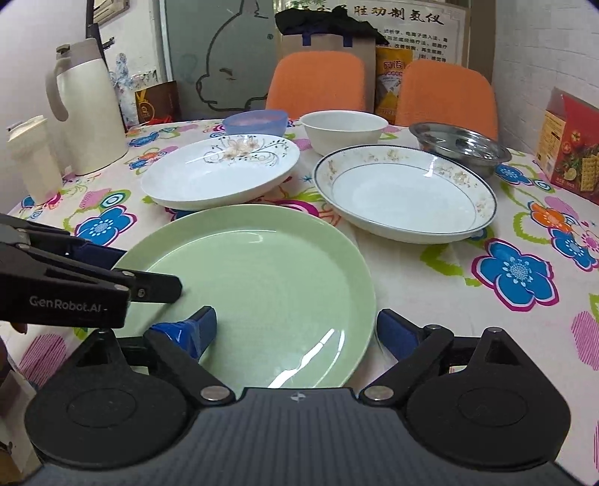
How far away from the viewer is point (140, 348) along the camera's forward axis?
7.7 centimetres

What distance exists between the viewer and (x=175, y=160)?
0.321m

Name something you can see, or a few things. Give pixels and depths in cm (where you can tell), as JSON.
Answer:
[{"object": "white floral plate", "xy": [221, 168], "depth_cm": 33.5}, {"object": "blue bowl", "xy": [257, 122]}, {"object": "white bowl", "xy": [344, 131], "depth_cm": 29.5}, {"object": "red cracker box", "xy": [573, 146]}, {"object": "steel bowl", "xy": [461, 148]}, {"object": "pale green plate", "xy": [262, 277], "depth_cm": 19.2}]

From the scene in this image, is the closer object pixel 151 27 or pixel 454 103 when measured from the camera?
pixel 454 103

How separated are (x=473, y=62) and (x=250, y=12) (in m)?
1.182

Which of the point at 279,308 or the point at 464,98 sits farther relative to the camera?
the point at 464,98

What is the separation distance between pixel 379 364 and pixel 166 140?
54.4 centimetres

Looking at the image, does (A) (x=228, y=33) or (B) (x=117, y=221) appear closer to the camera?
(B) (x=117, y=221)

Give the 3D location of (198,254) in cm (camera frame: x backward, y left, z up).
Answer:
(-21.1, 8.1, -0.8)

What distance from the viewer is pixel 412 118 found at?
2.631 ft

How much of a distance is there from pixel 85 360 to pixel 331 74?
0.982 m

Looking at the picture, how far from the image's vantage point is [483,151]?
310 millimetres

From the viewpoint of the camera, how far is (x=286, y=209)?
218mm

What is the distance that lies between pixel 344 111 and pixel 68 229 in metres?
0.412

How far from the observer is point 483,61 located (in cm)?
91.4

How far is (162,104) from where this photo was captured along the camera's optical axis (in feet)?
4.603

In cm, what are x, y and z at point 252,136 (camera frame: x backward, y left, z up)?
(-35.3, 6.5, 14.6)

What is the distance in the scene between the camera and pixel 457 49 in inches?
36.59
